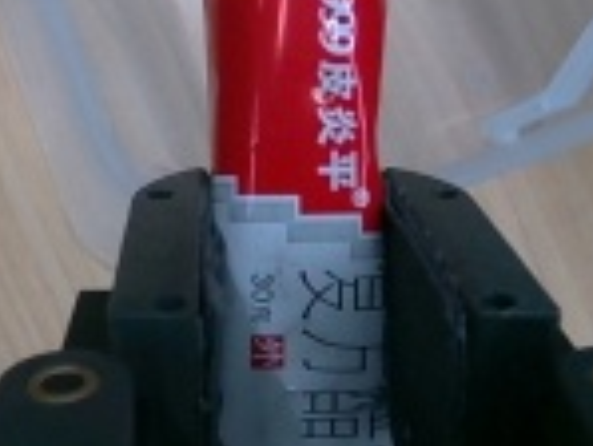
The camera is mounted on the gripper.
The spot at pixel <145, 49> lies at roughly 26.3 centimeters from the camera.
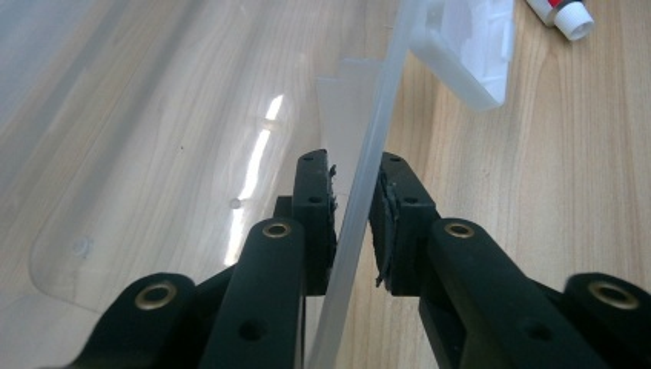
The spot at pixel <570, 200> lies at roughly 16.6 centimeters from the camera.
